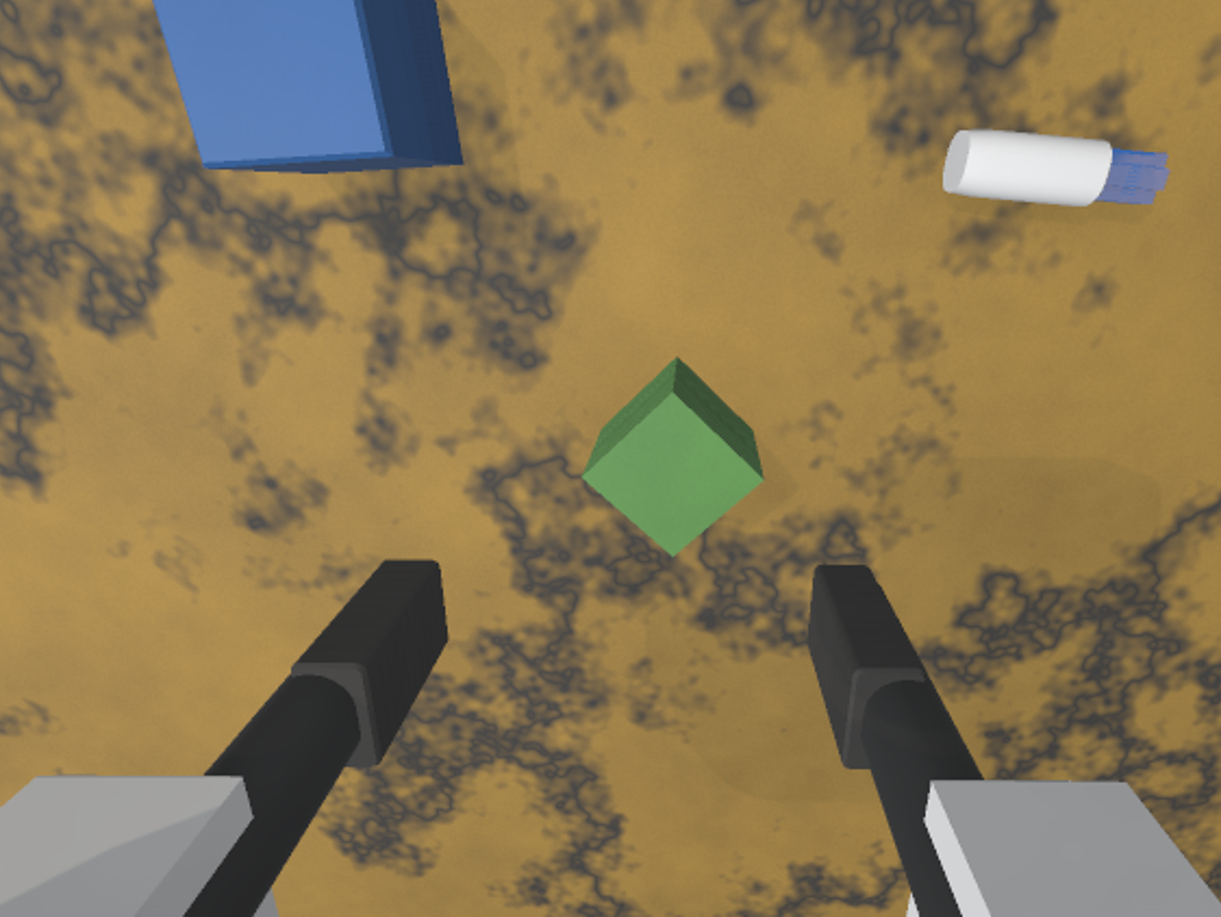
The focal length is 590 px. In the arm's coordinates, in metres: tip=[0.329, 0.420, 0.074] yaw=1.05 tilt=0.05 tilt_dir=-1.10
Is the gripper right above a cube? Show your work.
Cube: pixel (674, 459)
Spot straight below the gripper: (647, 492)
Gap right in the image: about 0.006 m
Gap up in the image: about 0.009 m
Image right, in the arm's axes = (cos(yaw), sin(yaw)) = (cos(1.05), sin(1.05)) = (0.498, 0.867)
Image up, in the arm's axes = (-sin(yaw), cos(yaw)) = (-0.867, 0.498)
Move = gap right * image right + gap up * image up = 0.006 * (0.498, 0.867) + 0.009 * (-0.867, 0.498) = (-0.005, 0.010) m
Target = tip + move = (0.329, 0.420) + (-0.005, 0.010) = (0.324, 0.430) m
Length of the move = sqrt((-0.005)^2 + 0.010^2) = 0.011 m
Lined up (within 0.02 m)? 0.011 < 0.02, so yes
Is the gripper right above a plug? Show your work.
Plug: pixel (1050, 170)
Spot straight below the gripper: (647, 492)
Gap right in the image: about 0.093 m
Gap up in the image: about 0.079 m
Image right, in the arm's axes = (cos(yaw), sin(yaw)) = (cos(1.05), sin(1.05)) = (0.498, 0.867)
Image up, in the arm's axes = (-sin(yaw), cos(yaw)) = (-0.867, 0.498)
Move = gap right * image right + gap up * image up = 0.093 * (0.498, 0.867) + 0.079 * (-0.867, 0.498) = (-0.022, 0.120) m
Target = tip + move = (0.329, 0.420) + (-0.022, 0.120) = (0.307, 0.540) m
Length of the move = sqrt((-0.022)^2 + 0.120^2) = 0.122 m
Lined up (within 0.02 m)? 0.122 >= 0.02, so no
